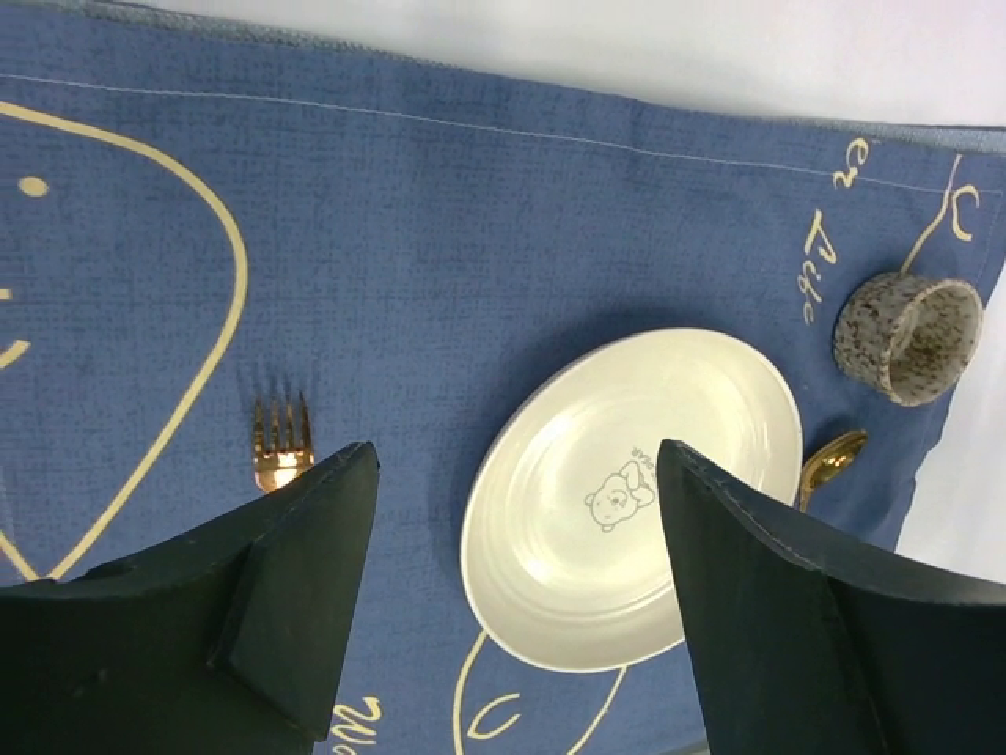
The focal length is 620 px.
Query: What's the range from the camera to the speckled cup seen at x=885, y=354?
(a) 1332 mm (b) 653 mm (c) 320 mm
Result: c
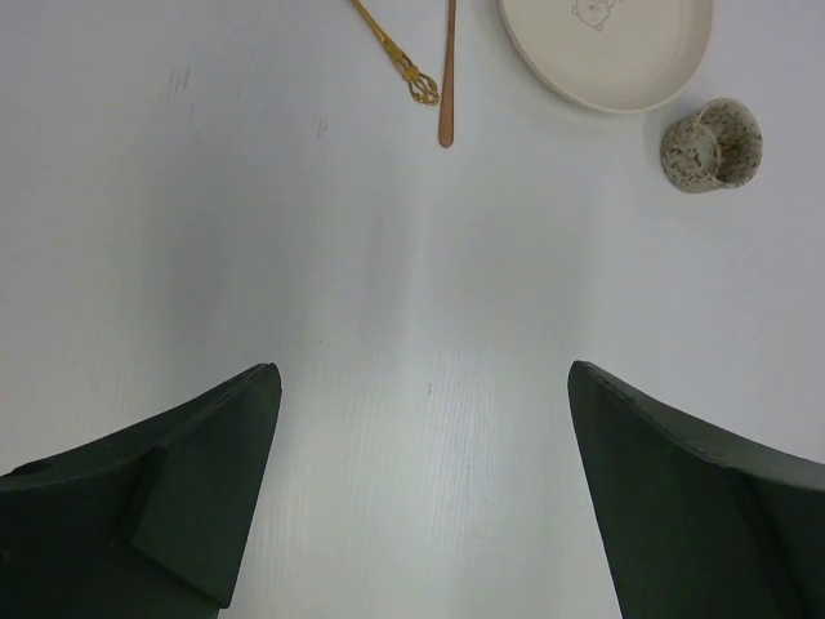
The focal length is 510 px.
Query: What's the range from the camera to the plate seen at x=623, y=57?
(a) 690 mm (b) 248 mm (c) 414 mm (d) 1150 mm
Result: c
